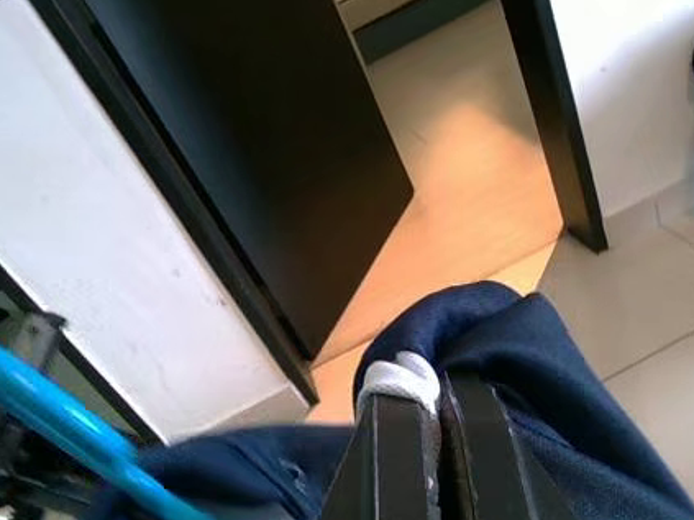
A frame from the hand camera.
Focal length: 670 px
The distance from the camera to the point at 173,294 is 1.22 m.
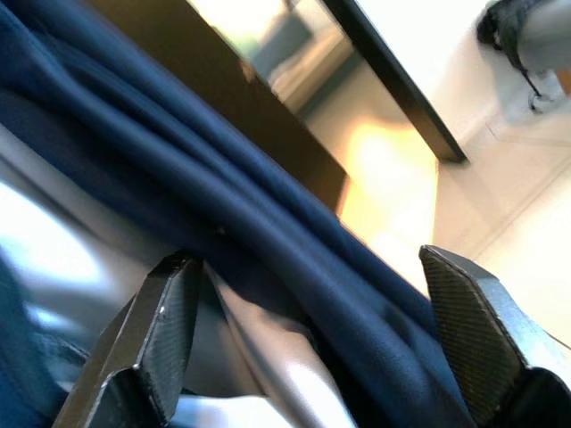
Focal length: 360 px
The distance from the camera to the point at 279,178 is 0.12 m.
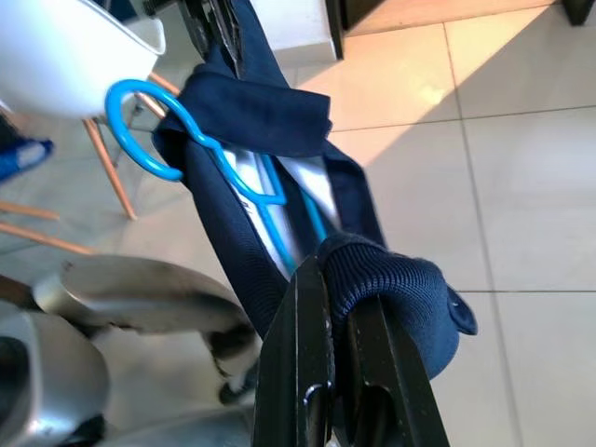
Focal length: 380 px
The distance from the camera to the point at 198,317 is 0.52 m.
